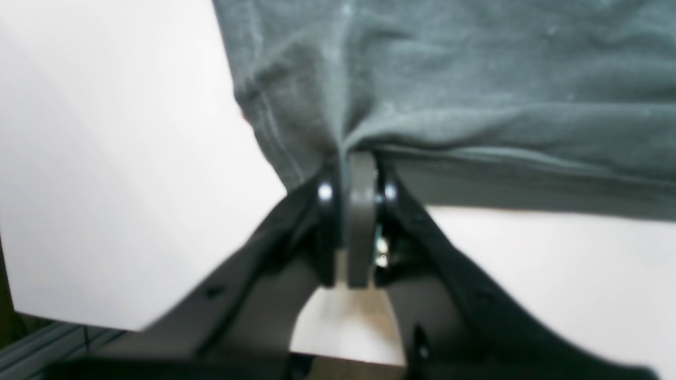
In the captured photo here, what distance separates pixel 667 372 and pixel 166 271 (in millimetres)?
239

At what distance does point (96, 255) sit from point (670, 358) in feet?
0.953

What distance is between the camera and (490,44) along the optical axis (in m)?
0.116

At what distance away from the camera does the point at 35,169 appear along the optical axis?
0.663 feet

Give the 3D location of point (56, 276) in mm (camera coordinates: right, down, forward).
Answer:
(-179, 55, 208)

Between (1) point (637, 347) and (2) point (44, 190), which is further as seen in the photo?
(2) point (44, 190)

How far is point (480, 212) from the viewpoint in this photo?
0.129 m

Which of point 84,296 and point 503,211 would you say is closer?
point 503,211

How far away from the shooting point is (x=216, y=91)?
16.2cm

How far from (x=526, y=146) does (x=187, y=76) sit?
0.521 feet

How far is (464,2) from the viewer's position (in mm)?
115

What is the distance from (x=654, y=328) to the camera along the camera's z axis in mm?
121

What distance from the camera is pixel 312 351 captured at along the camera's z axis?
165mm

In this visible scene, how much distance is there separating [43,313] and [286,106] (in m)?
0.226

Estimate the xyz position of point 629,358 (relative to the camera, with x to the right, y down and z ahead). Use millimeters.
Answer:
(120, 69, 124)

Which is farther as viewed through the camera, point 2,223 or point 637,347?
point 2,223

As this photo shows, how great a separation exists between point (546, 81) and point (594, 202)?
50mm

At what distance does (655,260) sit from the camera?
0.120 meters

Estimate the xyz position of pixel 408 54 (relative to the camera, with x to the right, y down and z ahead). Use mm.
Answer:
(26, -51, 120)

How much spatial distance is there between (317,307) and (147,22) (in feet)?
0.557

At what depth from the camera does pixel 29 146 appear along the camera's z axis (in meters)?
0.201
